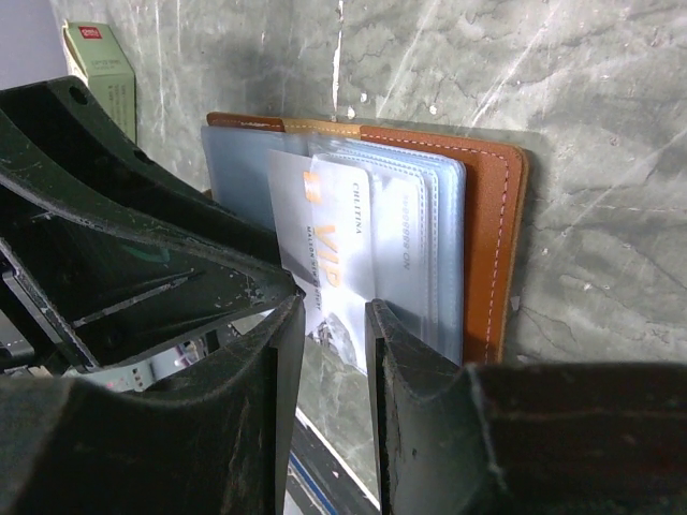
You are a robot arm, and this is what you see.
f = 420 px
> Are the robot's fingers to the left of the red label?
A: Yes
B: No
B
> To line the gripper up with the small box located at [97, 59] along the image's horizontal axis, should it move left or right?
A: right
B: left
B
